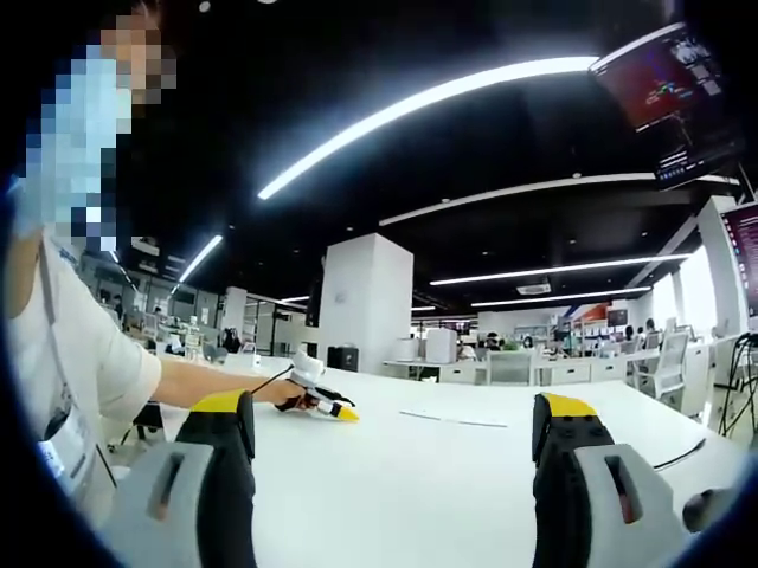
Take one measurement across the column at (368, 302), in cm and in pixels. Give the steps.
True size ≈ 146.0 cm
Opposite edges: (321, 299), (410, 306)
Size in pixels = √((410 - 321)² + (306 - 299)²) = 89 px
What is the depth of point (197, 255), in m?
4.419
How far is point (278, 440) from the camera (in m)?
0.341
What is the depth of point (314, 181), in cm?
275.5
